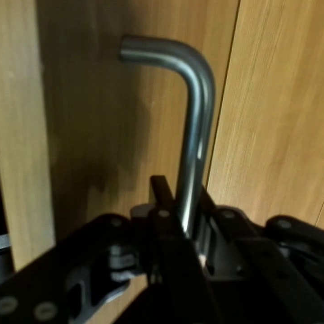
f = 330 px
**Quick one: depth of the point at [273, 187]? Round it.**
67 centimeters

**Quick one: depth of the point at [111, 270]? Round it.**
12 centimeters

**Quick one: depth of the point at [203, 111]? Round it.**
13 centimeters

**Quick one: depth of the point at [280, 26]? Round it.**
50 centimeters

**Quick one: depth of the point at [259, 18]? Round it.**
48 centimeters

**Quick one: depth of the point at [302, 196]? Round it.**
74 centimeters

